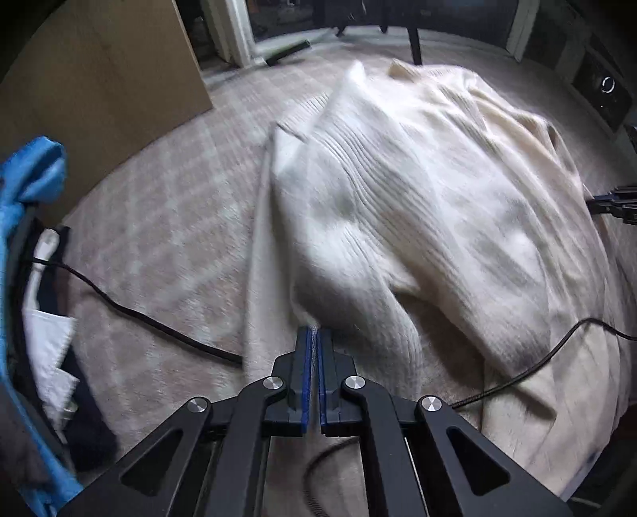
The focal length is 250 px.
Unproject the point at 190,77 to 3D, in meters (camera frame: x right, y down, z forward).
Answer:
(-0.163, -0.248, 0.215)

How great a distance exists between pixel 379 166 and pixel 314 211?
49mm

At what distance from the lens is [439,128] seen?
176 millimetres

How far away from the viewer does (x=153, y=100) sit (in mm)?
213

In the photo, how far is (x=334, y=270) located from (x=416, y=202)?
0.059 metres

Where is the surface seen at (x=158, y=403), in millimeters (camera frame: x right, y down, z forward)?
(-111, 96, 127)

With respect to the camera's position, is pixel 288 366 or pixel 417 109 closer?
pixel 288 366

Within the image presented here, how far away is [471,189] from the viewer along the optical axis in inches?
5.83

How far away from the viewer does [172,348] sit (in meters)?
0.143

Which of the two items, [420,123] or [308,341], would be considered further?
[420,123]

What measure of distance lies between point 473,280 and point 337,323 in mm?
79

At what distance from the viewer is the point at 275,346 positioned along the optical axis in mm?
115

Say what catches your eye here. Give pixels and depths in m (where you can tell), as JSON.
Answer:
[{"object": "wooden panel", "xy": [99, 80]}, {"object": "black cable", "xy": [138, 315]}, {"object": "cream ribbed knit sweater", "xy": [418, 179], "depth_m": 0.127}]

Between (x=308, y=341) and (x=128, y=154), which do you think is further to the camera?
(x=128, y=154)

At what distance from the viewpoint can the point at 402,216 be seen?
12.1 centimetres

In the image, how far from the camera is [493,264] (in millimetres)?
123

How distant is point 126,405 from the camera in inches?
4.93

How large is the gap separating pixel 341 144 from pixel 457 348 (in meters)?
0.138
